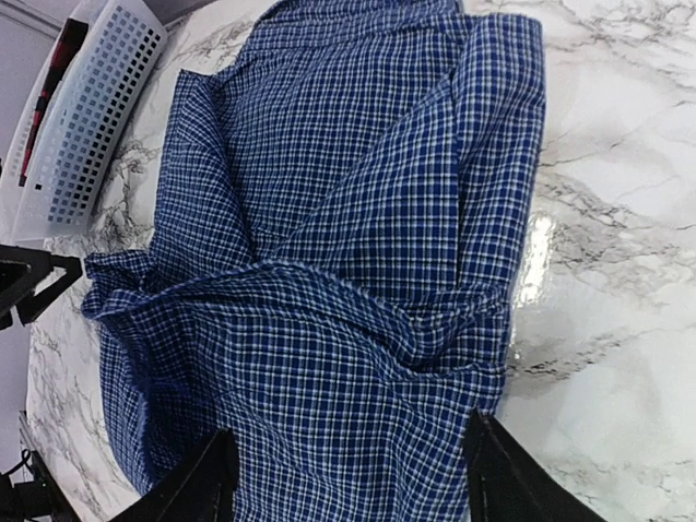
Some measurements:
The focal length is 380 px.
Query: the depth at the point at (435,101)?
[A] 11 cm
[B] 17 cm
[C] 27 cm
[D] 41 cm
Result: B
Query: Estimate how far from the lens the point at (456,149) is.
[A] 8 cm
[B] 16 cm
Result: B
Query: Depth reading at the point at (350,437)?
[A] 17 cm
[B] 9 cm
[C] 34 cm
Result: A
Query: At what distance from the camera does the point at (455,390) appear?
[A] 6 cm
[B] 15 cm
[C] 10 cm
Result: B
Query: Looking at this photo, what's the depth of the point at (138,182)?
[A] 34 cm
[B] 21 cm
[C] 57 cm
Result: A
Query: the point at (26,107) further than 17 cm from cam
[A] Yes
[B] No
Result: A
